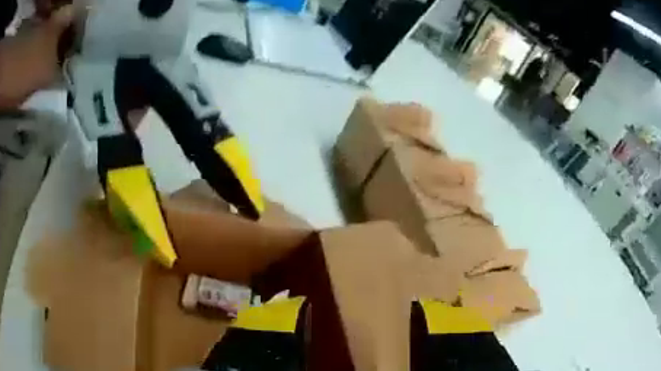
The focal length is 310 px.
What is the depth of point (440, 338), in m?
0.078
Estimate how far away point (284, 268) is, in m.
0.170
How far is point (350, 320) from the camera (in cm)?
12.3
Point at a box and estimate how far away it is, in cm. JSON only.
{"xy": [377, 125], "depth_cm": 28.6}
